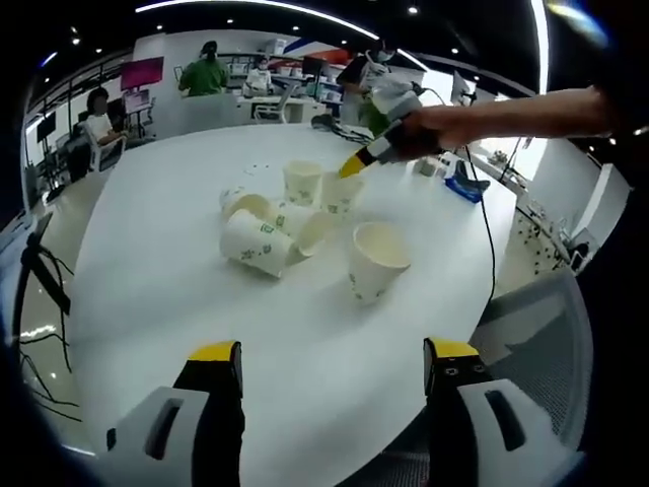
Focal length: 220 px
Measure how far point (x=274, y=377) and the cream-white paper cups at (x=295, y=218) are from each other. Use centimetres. 20.3 cm
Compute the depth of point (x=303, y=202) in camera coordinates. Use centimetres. 39.0 cm
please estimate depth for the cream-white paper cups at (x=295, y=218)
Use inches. 11.5 in
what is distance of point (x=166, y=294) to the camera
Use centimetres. 21.6 cm
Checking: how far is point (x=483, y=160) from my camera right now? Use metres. 2.408 m
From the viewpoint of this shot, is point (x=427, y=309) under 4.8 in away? No
